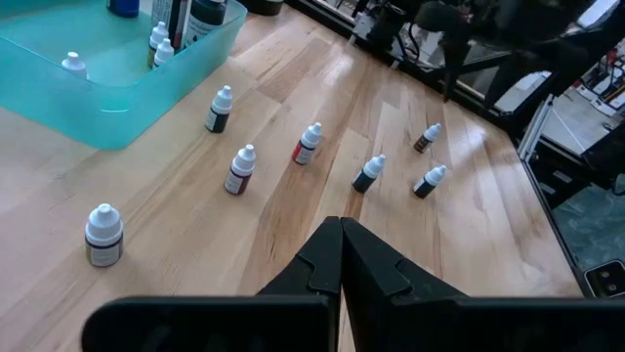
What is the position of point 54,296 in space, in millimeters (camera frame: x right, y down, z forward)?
(-142, 64, 170)

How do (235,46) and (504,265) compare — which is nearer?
(504,265)

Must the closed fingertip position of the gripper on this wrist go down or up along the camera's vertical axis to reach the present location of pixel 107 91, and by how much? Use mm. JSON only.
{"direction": "up", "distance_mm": 77}

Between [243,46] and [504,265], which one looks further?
[243,46]

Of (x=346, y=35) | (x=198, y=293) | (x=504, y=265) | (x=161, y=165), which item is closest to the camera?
(x=198, y=293)

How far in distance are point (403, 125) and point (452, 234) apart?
0.208 m

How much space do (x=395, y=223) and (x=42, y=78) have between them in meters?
0.314

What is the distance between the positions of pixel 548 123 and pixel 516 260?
0.477 metres

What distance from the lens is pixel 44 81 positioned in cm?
20.8

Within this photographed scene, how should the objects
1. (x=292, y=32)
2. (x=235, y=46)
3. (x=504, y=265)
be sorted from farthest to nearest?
(x=292, y=32) → (x=235, y=46) → (x=504, y=265)

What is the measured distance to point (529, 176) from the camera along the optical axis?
0.582m

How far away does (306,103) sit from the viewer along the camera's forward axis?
1.396 feet

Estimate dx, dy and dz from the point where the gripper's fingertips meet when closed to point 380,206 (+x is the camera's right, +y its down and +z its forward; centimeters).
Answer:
(6.0, 1.0, 23.1)

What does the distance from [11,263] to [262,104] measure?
269 millimetres

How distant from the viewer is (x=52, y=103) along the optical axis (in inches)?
8.65

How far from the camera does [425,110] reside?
0.591 m

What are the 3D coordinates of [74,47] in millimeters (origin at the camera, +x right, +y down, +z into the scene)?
(-237, -130, 307)

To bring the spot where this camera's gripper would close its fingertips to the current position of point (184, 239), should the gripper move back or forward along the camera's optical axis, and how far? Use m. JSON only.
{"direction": "forward", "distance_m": 0.114}

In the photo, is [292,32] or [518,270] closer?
[518,270]

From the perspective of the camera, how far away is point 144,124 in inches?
10.56

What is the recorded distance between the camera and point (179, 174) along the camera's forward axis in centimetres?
25.9

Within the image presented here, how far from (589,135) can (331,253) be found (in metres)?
0.887

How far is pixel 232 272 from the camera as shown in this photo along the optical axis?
0.728 ft

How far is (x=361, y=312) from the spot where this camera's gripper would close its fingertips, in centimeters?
3.6

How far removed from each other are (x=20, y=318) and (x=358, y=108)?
426 millimetres

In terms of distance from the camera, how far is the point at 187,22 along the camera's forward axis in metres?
0.339

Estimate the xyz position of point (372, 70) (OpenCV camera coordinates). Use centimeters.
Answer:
(11.2, -21.1, 61.4)
